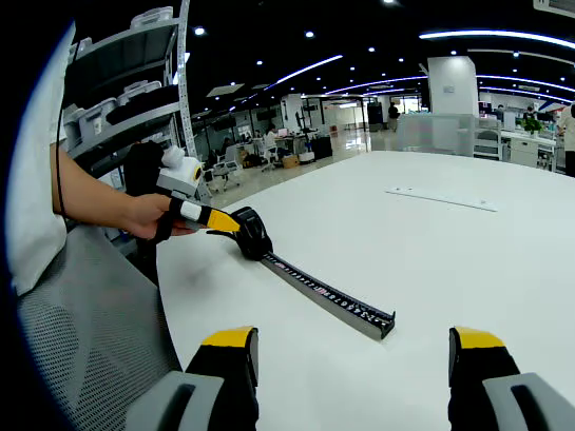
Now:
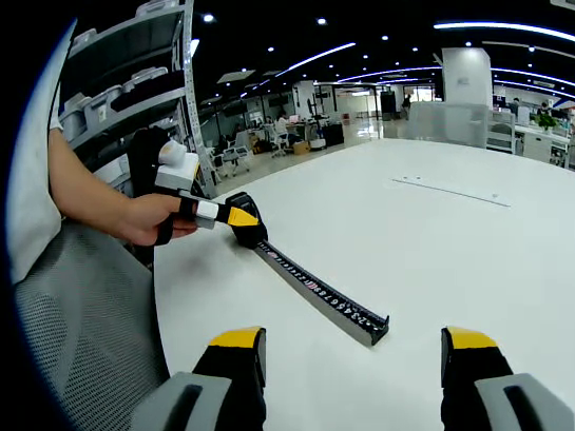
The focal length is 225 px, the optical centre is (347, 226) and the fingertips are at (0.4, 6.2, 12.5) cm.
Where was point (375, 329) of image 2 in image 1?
[383, 324]
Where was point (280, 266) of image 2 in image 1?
[288, 275]
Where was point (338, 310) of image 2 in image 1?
[348, 310]
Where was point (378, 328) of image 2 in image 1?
[386, 323]
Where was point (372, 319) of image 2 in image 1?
[380, 316]
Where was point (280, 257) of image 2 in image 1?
[287, 267]
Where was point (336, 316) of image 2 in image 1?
[346, 316]
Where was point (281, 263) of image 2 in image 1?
[289, 273]
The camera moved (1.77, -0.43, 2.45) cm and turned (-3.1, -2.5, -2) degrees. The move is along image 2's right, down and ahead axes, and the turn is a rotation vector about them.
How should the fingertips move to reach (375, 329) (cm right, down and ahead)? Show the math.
Match in image 1: (383, 324)
Lens distortion: small
Corrected for the turn = (383, 324) rotated by (3.1, 2.5, 2) degrees = (389, 312)
Disparity in y = 312 - 329 = -17 px
Pixels from centre = 312 - 226 = 86 px
Depth = (focal length * move down - pixels from centre * move ahead) / disparity = (225 * (-0.43) - 86 * 2.45) / (-17) = (-96.75 - 210.7) / (-17) = -307.45 / (-17) = 18.1 cm
Right of the camera ≈ 2.4 cm
Down from the camera ≈ 9.0 cm
From the fingertips = (right, down, depth) - fingertips = (2.4, 9.0, 18.1) - (0.4, 6.2, 12.5) = (2.0, 2.8, 5.6) cm
Between the fingers? no
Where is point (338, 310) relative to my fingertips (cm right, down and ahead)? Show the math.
Match in image 1: (348, 310)
Lens distortion: small
Corrected for the turn = (348, 310) rotated by (3.1, 2.5, 2) degrees = (355, 297)
Disparity in x = 355 - 338 = 17 px
Pixels from centre = 355 - 347 = 8 px
Depth = (focal length * move right - pixels from centre * move ahead) / disparity = (225 * 1.77 - 8 * 2.45) / 17 = (398.25 - 19.6) / 17 = 378.65 / 17 = 22.3 cm
Right of the camera ≈ -1.0 cm
Down from the camera ≈ 8.7 cm
From the fingertips = (right, down, depth) - fingertips = (-1.0, 8.7, 22.3) - (0.4, 6.2, 12.5) = (-1.4, 2.5, 9.8) cm
Between the fingers? no
